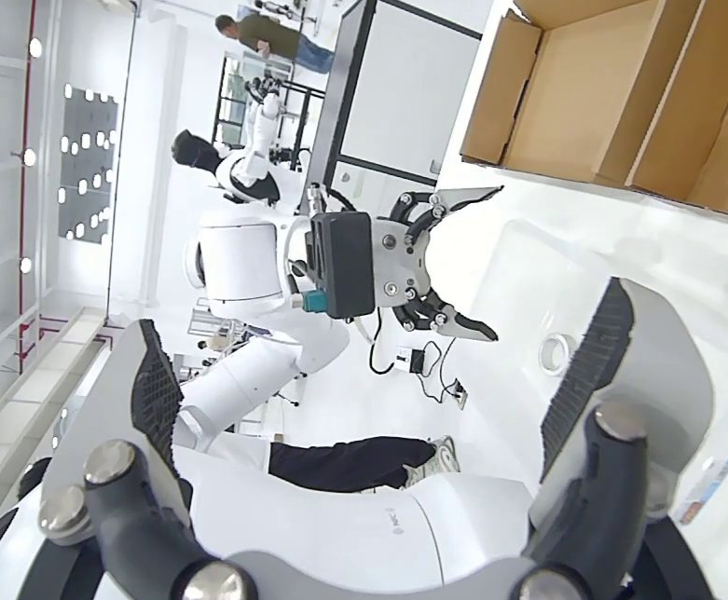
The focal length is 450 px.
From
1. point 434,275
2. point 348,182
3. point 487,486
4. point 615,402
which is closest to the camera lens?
point 615,402

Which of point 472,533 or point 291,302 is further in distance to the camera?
point 472,533

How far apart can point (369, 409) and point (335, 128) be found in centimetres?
254.7

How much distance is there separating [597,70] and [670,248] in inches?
10.29

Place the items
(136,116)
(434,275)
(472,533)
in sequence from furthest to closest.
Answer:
(136,116)
(434,275)
(472,533)

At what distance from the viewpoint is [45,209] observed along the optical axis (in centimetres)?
570.6

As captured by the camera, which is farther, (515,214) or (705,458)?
(515,214)

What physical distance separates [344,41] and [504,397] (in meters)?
0.977

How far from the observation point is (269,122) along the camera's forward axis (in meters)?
1.988

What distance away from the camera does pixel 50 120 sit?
5447 mm

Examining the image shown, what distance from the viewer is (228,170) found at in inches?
86.19

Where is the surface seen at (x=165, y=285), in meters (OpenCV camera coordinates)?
(-2.782, -0.182, 6.236)

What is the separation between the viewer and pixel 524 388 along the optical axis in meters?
0.552

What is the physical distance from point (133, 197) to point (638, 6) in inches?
255.89

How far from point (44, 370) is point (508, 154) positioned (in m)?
6.849

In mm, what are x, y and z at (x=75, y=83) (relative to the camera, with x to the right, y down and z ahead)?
(-3632, -2693, 5601)

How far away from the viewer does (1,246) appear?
5.292 m

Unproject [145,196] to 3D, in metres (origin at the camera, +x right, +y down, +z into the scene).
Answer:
(-2.910, -1.344, 5.944)

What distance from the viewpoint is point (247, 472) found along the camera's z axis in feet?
1.639

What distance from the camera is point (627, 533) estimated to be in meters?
0.060

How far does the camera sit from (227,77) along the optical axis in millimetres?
5576

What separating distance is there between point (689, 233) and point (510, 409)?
30.2 centimetres

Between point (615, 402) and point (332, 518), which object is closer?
point (615, 402)
